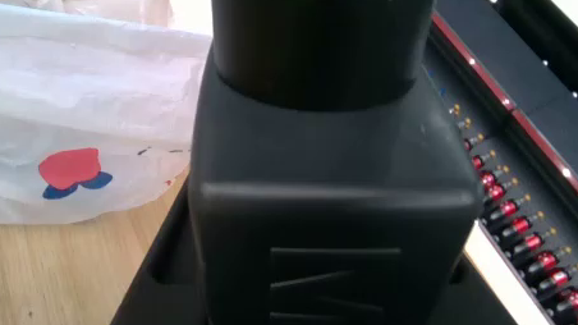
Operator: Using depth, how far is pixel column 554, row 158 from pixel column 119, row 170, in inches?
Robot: 95.9 inches
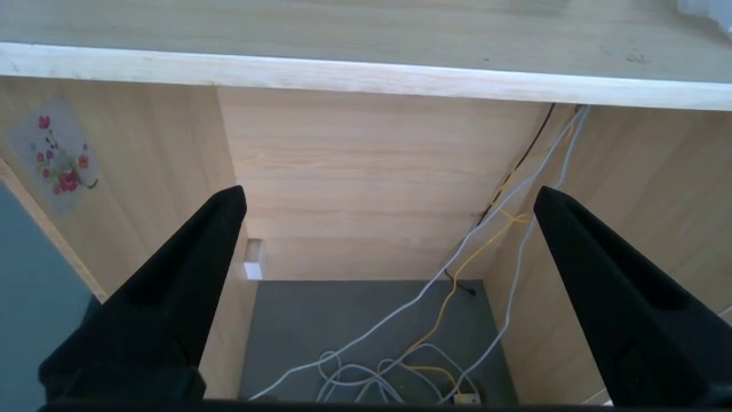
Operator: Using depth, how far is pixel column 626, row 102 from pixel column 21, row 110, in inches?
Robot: 15.4 inches
